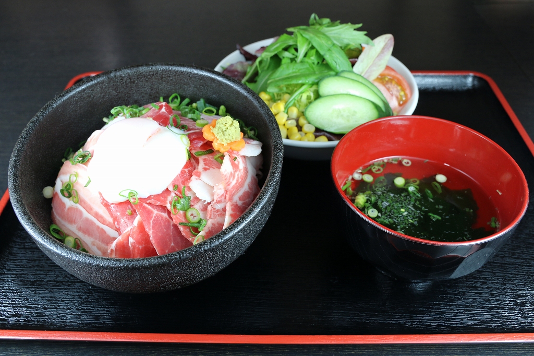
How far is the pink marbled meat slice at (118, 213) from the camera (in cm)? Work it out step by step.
Edge pixels: (99, 191), (122, 233)
Actual span ~ 3.1 cm
Span in the image = sqrt((122 - 99)**2 + (233 - 191)**2) = 48 px
Focal length ~ 750 px
Depth = focal length * actual span / span in the image = 750 * 3.1 / 48 = 48.4 cm
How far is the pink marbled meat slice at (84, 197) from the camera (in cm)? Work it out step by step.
Edge pixels: (54, 186), (115, 228)
Actual span ~ 4.9 cm
Span in the image = sqrt((115 - 54)**2 + (228 - 186)**2) = 74 px
Depth = focal length * actual span / span in the image = 750 * 4.9 / 74 = 49.7 cm
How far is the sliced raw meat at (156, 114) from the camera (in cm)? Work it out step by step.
Edge pixels: (141, 115), (170, 115)
Actual span ~ 2.1 cm
Span in the image = 170 - 141 = 29 px
Depth = focal length * actual span / span in the image = 750 * 2.1 / 29 = 54.3 cm
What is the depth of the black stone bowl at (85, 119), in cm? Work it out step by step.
Edge pixels: (8, 177), (280, 177)
Actual span ~ 17.9 cm
Span in the image = 280 - 8 = 272 px
Depth = focal length * actual span / span in the image = 750 * 17.9 / 272 = 49.4 cm
